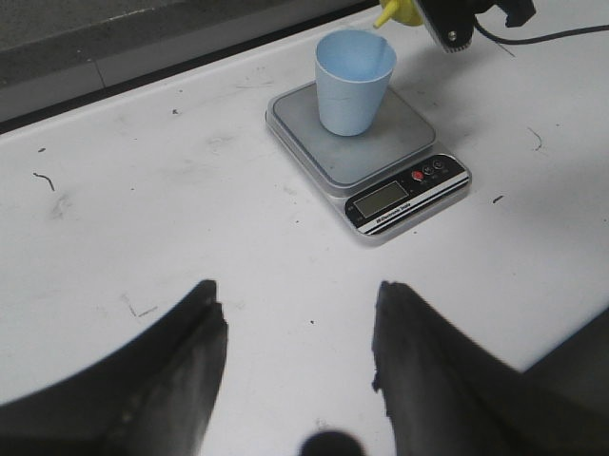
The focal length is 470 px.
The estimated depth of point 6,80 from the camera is 48 cm.
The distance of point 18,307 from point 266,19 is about 44 cm.
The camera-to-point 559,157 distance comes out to 53 cm.
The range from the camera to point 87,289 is 42 cm.
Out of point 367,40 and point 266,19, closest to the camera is point 367,40.
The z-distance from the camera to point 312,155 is 47 cm.
